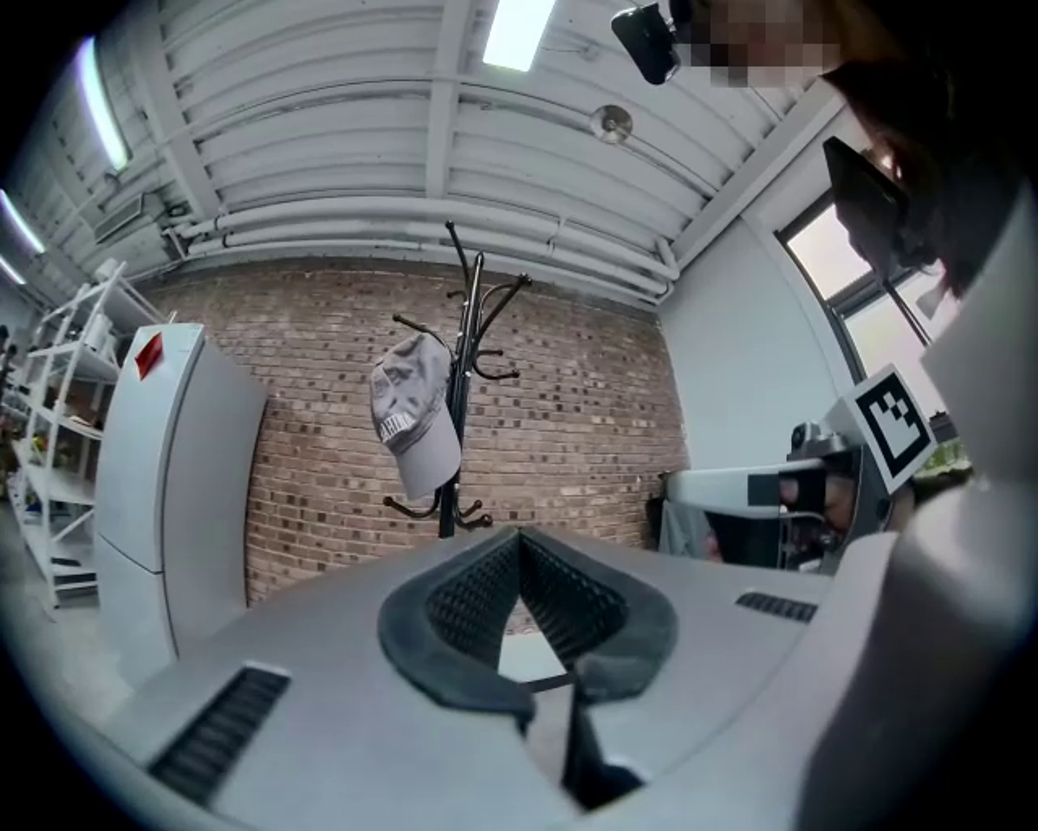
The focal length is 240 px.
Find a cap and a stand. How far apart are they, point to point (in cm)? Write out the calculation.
Cap: at (412, 374), depth ≈ 38.1 cm
Stand: at (466, 356), depth ≈ 54.3 cm
Gap in the image plane ≈ 8.6 cm
Depth gap = 54.3 - 38.1 = 16.2 cm
Total distance = √(gap in the image plane² + depth gap²) = √(8.6² + 16.2²) = 18.3 cm
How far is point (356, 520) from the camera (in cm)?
92.7
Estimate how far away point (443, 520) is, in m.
0.457
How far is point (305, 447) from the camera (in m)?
0.933
